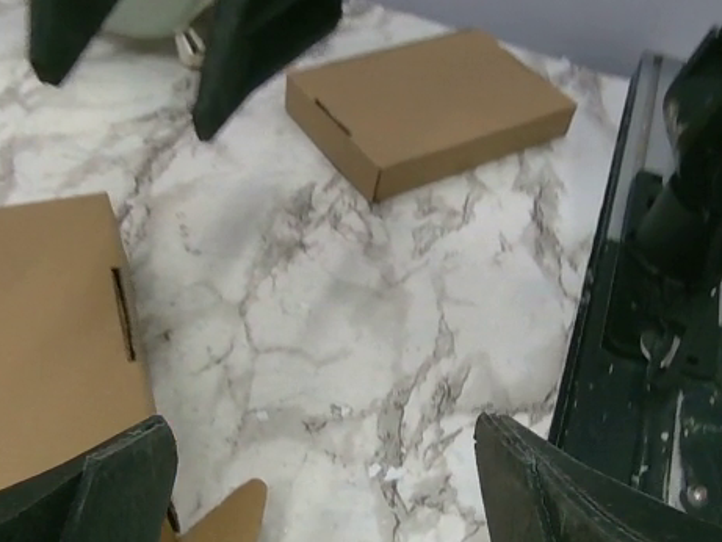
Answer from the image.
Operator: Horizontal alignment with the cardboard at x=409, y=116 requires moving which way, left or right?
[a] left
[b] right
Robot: [b] right
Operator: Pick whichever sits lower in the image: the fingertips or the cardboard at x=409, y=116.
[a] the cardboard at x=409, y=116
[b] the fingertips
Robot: [b] the fingertips
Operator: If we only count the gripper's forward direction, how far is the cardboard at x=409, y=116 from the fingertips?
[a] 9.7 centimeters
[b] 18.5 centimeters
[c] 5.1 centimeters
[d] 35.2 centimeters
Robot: [d] 35.2 centimeters
